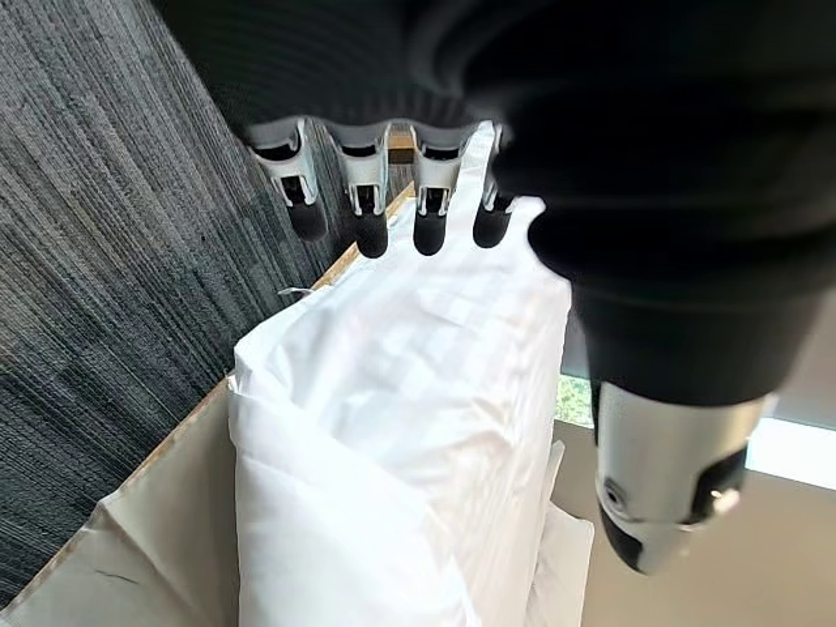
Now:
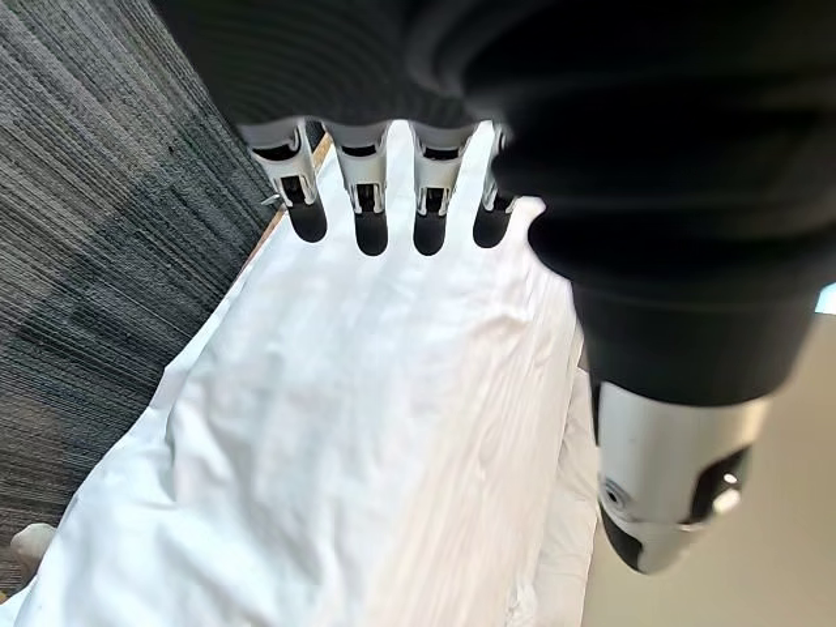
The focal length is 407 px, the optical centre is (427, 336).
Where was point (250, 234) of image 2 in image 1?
[253, 321]
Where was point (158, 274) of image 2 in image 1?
[157, 346]
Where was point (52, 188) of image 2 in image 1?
[85, 253]
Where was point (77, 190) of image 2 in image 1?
[108, 258]
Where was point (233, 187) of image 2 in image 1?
[249, 278]
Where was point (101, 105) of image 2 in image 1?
[153, 192]
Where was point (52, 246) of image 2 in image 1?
[67, 303]
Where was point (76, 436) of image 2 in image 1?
[20, 502]
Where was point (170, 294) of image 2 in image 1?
[163, 366]
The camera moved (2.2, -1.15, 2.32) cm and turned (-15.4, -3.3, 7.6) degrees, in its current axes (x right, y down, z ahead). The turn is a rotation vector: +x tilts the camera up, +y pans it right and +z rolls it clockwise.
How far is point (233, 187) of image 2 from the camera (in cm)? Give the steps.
In image 1: (249, 278)
Lens distortion: small
Without the rotation = (249, 278) rotated by (15.4, 3.3, -7.6) degrees = (251, 187)
Parallax in x = 251 − 233 = 18 px
Pixels from centre = 251 − 427 = -176 px
Depth = (focal length × move right − pixels from centre × move ahead) / parallax = (407 × 2.2 − (-176) × 2.32) / 18 = (895.4 − (-408.32)) / 18 = 1303.72 / 18 = 72.4 cm
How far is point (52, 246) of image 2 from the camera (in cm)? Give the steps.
In image 1: (67, 303)
Lens distortion: small
Without the rotation = (67, 303) rotated by (15.4, 3.3, -7.6) degrees = (85, 240)
Parallax in x = 85 − 52 = 33 px
Pixels from centre = 85 − 427 = -342 px
Depth = (focal length × move right − pixels from centre × move ahead) / parallax = (407 × 2.2 − (-342) × 2.32) / 33 = (895.4 − (-793.44)) / 33 = 1688.84 / 33 = 51.2 cm
